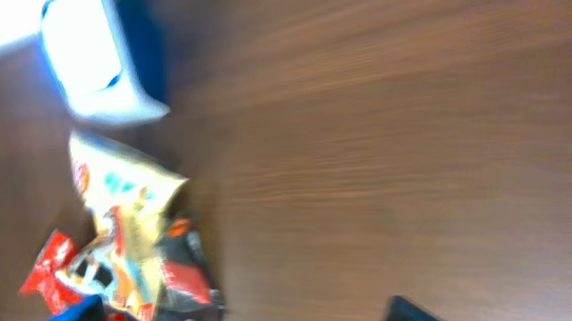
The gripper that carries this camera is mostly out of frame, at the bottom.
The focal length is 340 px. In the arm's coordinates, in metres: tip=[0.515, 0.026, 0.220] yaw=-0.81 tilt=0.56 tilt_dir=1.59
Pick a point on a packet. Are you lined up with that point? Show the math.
Packet: at (119, 178)
Where the gripper would land: (354, 215)
Error right in the image ≈ -0.216 m
Error up in the image ≈ 0.030 m
Image right, in the arm's axes = (cos(yaw), sin(yaw)) = (cos(-0.81), sin(-0.81)) = (0.689, -0.724)
Image up, in the arm's axes = (-sin(yaw), cos(yaw)) = (0.724, 0.689)
Move = error right * image right + error up * image up = -0.216 * (0.689, -0.724) + 0.030 * (0.724, 0.689) = (-0.127, 0.177) m
Target = tip + move = (0.515, 0.026) + (-0.127, 0.177) = (0.388, 0.203) m
Distance to move = sqrt((-0.127)^2 + 0.177^2) = 0.218 m
Lined up (within 0.02 m)? 0.218 >= 0.02, so no
